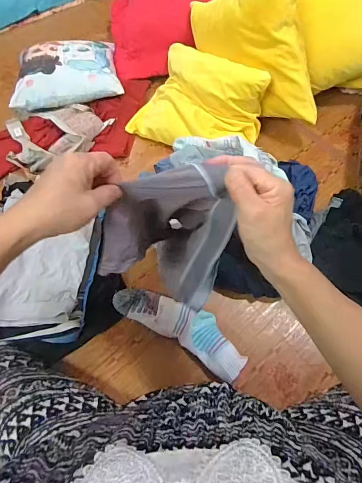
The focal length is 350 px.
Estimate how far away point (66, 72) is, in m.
0.991
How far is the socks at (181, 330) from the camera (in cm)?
69.0
